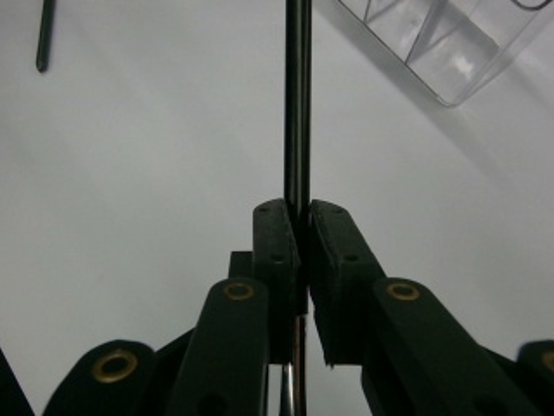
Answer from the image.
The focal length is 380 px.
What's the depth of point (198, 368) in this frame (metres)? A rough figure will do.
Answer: About 0.05 m
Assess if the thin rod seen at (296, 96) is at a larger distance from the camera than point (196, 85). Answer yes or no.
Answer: No
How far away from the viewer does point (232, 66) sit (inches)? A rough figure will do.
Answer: About 10 in
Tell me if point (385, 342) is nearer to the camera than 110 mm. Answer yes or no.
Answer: Yes
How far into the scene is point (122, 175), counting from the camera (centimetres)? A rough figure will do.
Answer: About 24 cm
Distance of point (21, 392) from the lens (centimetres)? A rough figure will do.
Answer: About 23 cm
